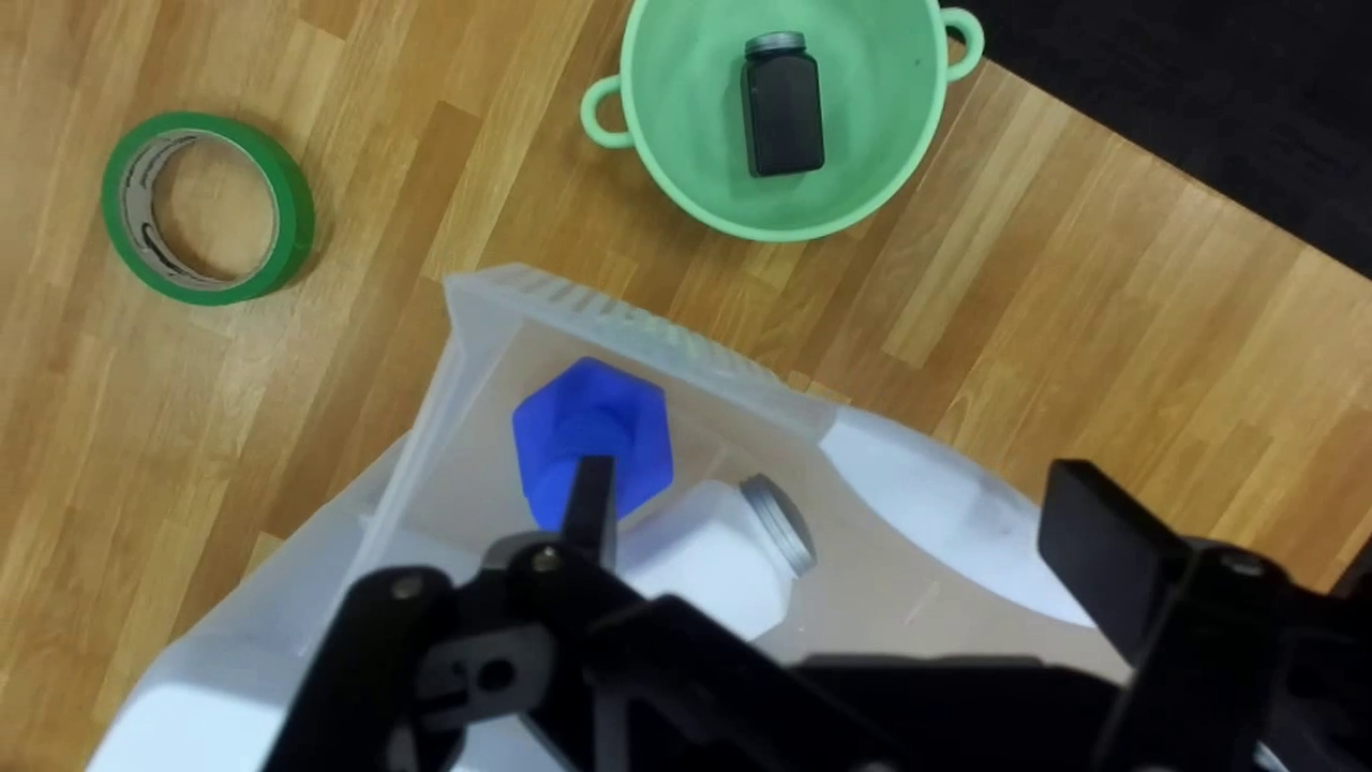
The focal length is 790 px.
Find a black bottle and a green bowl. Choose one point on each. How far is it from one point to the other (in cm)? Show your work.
Black bottle: at (784, 124), depth: about 39.7 cm
Green bowl: at (879, 39), depth: about 41.6 cm
Gap across the image: about 7.4 cm
Depth gap = 41.6 - 39.7 = 1.9 cm
Straight-line distance = sqrt(gap across the image^2 + depth gap^2) = sqrt(7.4^2 + 1.9^2) = 7.6 cm
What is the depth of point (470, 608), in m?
0.112
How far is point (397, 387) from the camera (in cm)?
46.4
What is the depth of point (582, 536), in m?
0.125
